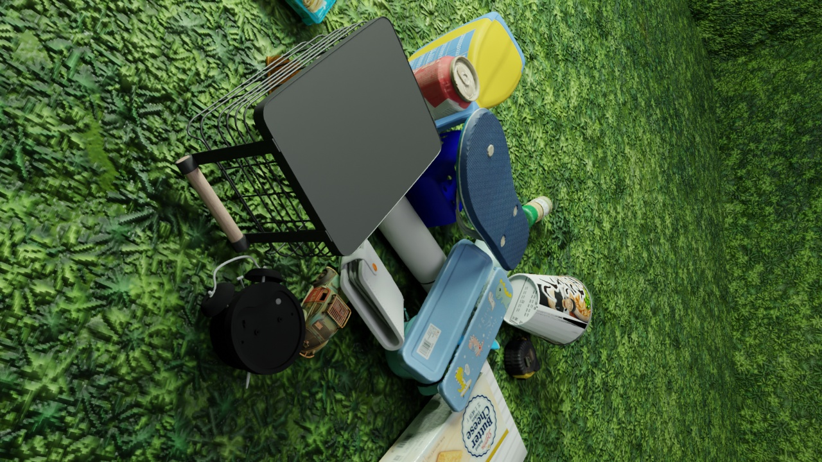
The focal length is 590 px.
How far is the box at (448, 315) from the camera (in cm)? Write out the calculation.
Edges: (501, 267), (422, 393)
Real size: about 19.3 cm
Apparent size = sqrt((501 - 422)^2 + (393 - 267)^2) = 149 px
Depth = focal length * real size / apparent size = 590 * 19.3 / 149 = 76.4 cm
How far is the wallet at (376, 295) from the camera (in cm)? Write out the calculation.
Edges: (342, 257), (401, 347)
Real size: about 13.1 cm
Apparent size = sqrt((401 - 342)^2 + (347 - 257)^2) = 108 px
Depth = focal length * real size / apparent size = 590 * 13.1 / 108 = 71.6 cm
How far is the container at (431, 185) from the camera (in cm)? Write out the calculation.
Edges: (442, 133), (436, 227)
Real size: about 13.3 cm
Apparent size = sqrt((442 - 436)^2 + (227 - 133)^2) = 94 px
Depth = focal length * real size / apparent size = 590 * 13.3 / 94 = 83.5 cm
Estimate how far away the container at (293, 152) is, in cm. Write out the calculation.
Edges: (209, 209), (410, 66)
Real size: about 25.4 cm
Apparent size = sqrt((410 - 209)^2 + (209 - 66)^2) = 247 px
Depth = focal length * real size / apparent size = 590 * 25.4 / 247 = 60.7 cm
